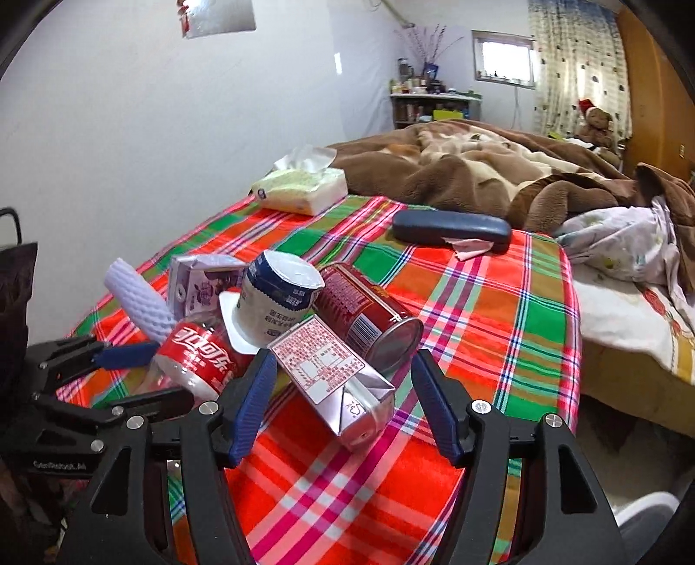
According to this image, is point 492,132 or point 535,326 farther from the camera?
point 492,132

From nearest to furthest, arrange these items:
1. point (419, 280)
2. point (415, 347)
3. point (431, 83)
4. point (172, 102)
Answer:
point (415, 347) < point (419, 280) < point (172, 102) < point (431, 83)

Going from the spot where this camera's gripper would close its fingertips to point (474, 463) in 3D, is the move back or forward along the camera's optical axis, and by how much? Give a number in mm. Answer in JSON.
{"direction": "back", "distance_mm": 79}

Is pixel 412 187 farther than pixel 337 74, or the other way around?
pixel 337 74

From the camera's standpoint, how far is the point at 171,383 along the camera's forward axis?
0.445ft

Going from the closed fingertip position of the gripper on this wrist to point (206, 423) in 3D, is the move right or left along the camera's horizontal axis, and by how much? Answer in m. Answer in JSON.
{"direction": "left", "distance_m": 0.040}

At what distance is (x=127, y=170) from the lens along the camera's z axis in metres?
0.743

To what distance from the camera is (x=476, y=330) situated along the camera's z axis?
199 millimetres

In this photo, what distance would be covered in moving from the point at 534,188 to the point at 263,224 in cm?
53.5

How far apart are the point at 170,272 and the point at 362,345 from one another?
0.173 meters

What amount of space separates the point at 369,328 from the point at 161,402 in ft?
0.426

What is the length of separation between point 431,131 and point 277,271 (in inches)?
43.90

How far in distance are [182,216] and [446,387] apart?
4.148 ft

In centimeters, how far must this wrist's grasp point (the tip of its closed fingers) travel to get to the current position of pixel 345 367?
0.6

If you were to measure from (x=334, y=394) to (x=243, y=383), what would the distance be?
2.04 inches

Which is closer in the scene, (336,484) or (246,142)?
(336,484)

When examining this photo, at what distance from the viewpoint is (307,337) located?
151 millimetres

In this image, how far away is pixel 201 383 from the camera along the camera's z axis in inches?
5.64

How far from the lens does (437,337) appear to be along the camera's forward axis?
0.663 ft

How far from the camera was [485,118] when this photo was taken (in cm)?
177.1

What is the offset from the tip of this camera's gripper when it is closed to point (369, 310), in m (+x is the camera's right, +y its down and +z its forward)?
(0.017, -0.023, 0.039)

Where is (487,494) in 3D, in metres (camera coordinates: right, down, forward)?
(0.033, 0.046, 0.040)

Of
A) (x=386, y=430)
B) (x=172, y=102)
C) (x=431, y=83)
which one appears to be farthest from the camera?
(x=431, y=83)

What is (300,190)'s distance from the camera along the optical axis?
37.6 cm

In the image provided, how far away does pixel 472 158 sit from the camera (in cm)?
60.0

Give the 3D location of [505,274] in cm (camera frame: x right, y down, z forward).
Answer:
(17.5, -1.6, 24.4)

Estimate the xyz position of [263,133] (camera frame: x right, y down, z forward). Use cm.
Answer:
(-40.1, -80.6, 118.1)
